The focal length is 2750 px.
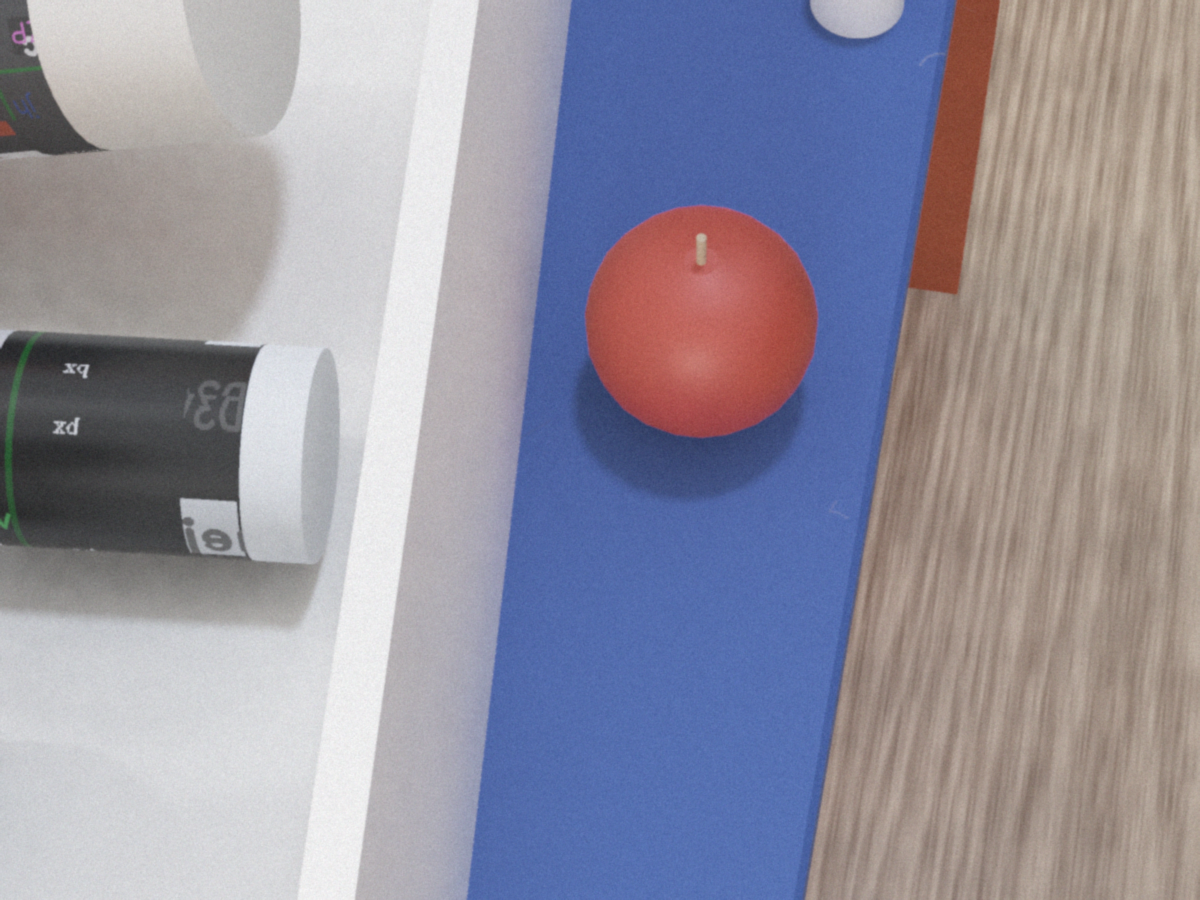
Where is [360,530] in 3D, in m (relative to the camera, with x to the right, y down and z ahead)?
(-0.045, 0.015, 0.517)

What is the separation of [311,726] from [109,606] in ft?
0.21

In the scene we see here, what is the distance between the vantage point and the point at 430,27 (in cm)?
57.8

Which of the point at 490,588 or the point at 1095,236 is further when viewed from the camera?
the point at 1095,236

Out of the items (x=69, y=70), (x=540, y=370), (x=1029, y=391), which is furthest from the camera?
(x=1029, y=391)

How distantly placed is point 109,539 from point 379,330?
10.3cm

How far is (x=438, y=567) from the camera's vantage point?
57.0cm

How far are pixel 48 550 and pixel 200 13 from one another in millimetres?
147

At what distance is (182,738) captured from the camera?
680 mm

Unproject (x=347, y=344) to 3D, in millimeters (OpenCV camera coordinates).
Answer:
(-68, -28, 738)

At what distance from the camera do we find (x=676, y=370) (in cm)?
68.3

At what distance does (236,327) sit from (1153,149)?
2.963 feet

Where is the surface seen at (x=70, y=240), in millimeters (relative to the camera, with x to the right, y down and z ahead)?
(-146, -58, 758)

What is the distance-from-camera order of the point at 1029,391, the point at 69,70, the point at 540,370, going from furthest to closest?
the point at 1029,391 > the point at 540,370 > the point at 69,70

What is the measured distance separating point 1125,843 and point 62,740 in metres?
0.76

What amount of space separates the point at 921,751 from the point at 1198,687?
0.14m

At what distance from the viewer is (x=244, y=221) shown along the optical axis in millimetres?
759

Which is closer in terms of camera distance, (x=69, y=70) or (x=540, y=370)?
(x=69, y=70)

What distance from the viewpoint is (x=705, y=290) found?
0.68m

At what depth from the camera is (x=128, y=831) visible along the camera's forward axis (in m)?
0.67

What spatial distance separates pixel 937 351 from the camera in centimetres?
147.3

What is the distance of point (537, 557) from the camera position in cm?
70.6

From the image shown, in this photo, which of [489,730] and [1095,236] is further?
[1095,236]
